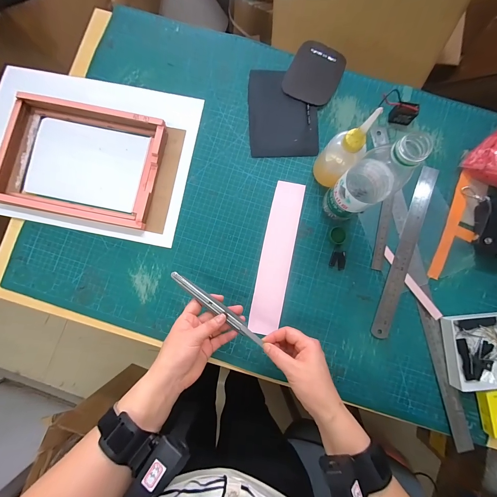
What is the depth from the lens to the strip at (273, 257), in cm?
45.2
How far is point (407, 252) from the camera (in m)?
0.451
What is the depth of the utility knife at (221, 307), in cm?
37.5
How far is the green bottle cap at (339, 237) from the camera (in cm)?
45.2
